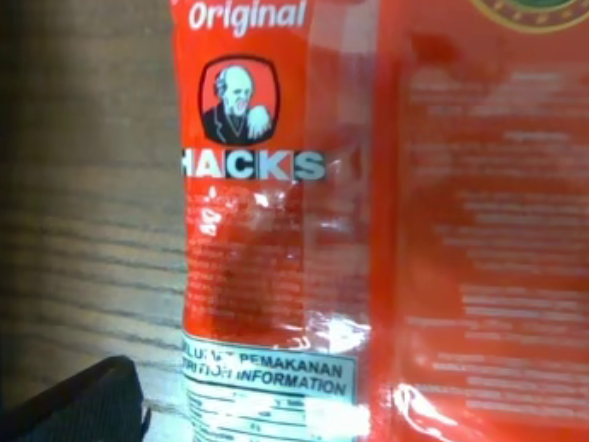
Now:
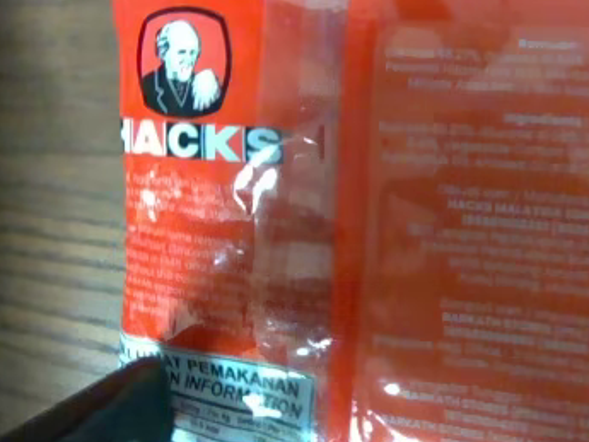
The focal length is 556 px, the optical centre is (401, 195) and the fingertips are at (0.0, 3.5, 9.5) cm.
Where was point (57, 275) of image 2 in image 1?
[91, 273]
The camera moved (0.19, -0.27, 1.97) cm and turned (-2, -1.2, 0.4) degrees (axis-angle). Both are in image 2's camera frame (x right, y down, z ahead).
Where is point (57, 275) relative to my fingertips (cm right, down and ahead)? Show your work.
In image 1: (91, 273)
Lens distortion: small
Without the rotation = (91, 273) rotated by (2, 1.2, -0.4) degrees = (108, 255)
Shift in x = 108 - 57 = 51 px
Pixels from centre = 108 - 401 = -293 px
Depth = (focal length * move right - pixels from centre * move ahead) / shift = (556 * 0.19 - (-293) * 1.97) / 51 = (105.64 - (-577.21)) / 51 = 682.85 / 51 = 13.4 cm
Right of the camera = (x - centre x) * depth / focal length = (57 - 401) * 13.4 / 556 = -8.3 cm
Down from the camera = (y - centre y) * depth / focal length = (275 - 195) * 13.4 / 556 = 1.9 cm
Offset = (right, down, depth) - fingertips = (-8.3, 1.9, 13.4) - (0.0, 3.5, 9.5) = (-8.3, -1.6, 3.9) cm
Would the fingertips close on that exact spot? no
